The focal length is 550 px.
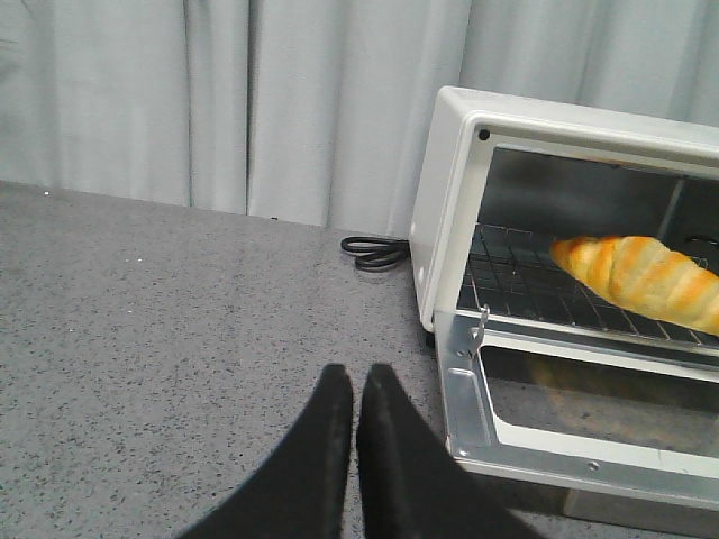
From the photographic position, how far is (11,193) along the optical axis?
0.67 metres

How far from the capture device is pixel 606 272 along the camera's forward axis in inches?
16.74

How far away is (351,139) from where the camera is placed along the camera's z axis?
69.3 centimetres

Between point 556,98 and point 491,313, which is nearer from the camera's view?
point 491,313

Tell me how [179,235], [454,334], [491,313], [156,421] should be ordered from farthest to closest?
[179,235], [491,313], [454,334], [156,421]

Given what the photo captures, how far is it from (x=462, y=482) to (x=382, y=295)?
48.7cm

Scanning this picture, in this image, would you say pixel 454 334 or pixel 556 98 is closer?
pixel 454 334

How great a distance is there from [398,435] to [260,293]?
1.494 feet

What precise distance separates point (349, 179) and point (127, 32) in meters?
0.31

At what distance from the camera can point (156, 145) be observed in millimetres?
690

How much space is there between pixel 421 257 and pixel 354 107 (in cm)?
26.2

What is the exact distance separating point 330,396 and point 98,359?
36.0 centimetres

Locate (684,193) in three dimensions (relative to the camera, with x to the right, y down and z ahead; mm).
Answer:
(342, -56, 589)

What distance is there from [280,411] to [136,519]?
0.11 metres

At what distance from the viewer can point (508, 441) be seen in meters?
0.32

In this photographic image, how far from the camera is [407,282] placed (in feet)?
1.95

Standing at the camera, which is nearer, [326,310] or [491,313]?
[491,313]

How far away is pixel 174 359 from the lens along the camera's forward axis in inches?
16.22

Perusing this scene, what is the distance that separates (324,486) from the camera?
0.07 metres

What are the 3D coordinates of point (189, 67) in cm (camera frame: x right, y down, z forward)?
(-20.3, -21.2, 66.1)

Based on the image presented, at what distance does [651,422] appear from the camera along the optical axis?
16.56 inches

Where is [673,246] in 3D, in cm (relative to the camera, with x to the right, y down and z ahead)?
(33.8, 0.0, 60.3)

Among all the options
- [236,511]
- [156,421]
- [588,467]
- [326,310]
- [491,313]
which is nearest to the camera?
[236,511]
